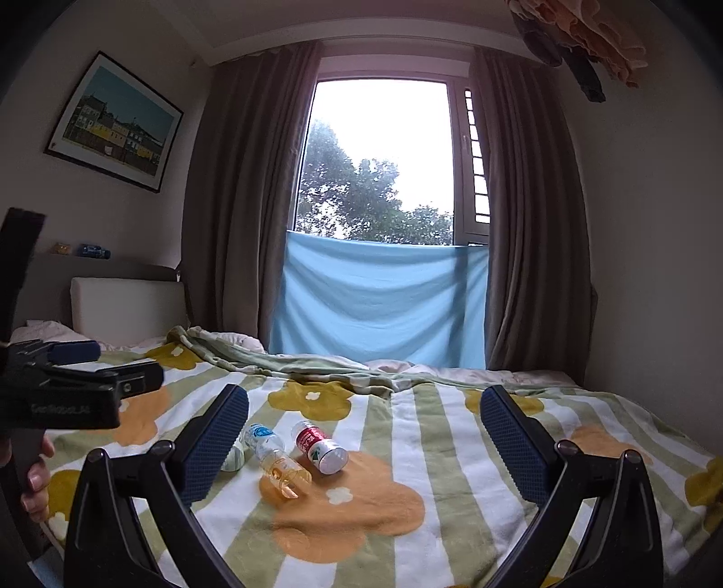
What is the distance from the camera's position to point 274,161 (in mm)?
1160

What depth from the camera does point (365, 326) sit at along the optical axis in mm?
1313

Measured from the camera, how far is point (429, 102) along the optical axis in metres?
1.302

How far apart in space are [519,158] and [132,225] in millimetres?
1808

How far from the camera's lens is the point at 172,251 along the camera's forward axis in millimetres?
1148

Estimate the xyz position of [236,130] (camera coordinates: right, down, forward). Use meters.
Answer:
(-0.623, -0.879, 1.074)

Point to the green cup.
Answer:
(234, 459)

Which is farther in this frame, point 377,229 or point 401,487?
point 377,229

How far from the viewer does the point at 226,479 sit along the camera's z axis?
365 mm

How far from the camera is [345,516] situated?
32.5cm

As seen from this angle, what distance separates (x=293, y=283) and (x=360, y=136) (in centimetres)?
91.1

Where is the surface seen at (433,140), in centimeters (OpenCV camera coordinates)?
(40.8, -93.9, 132.9)

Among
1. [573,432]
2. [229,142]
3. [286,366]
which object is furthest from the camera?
[229,142]

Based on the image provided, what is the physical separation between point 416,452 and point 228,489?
1.216 ft

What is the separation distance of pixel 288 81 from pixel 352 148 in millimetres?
551

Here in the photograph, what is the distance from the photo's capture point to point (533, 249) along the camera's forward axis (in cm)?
108.2

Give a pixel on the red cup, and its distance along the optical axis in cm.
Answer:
(322,447), 44.5 cm

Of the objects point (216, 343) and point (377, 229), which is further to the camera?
point (377, 229)

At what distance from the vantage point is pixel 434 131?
1324mm
